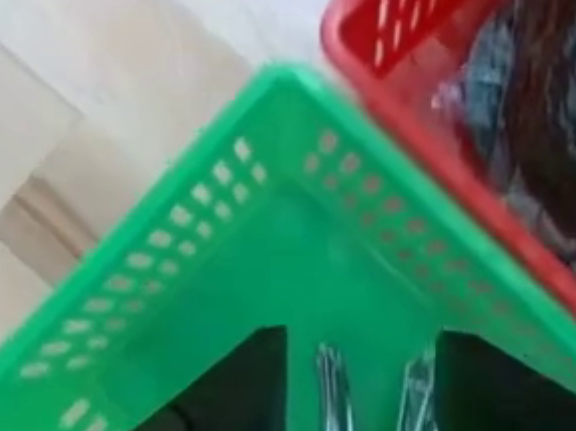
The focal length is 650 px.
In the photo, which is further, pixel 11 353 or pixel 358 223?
pixel 358 223

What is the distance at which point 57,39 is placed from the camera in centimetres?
19.4

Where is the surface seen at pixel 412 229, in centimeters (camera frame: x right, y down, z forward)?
(3.0, 0.3, 15.4)

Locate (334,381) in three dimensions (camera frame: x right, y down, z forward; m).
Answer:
(0.013, 0.048, 0.186)

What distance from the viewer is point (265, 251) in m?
0.190

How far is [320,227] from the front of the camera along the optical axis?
19.0 centimetres

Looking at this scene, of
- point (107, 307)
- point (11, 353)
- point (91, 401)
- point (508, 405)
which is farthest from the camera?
point (91, 401)

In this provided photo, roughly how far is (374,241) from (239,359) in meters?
0.102

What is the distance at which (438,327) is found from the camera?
191 millimetres

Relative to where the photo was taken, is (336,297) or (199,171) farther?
(336,297)

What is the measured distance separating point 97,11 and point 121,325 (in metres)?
0.092

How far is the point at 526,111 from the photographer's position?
168 mm

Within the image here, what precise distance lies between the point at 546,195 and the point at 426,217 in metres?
0.047

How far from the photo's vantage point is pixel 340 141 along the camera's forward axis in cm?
14.5

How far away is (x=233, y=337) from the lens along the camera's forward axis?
0.622 ft

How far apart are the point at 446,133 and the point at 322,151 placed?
0.156 feet

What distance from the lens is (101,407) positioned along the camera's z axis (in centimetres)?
18.6

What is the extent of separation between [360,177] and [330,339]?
58 millimetres

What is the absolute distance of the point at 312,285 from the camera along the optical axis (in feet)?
0.624

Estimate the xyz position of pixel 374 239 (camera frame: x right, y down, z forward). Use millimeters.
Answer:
(25, 7, 185)

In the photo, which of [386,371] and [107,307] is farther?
[386,371]

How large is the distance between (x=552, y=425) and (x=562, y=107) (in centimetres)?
10.8

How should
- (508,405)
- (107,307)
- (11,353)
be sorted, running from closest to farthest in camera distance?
(508,405), (11,353), (107,307)
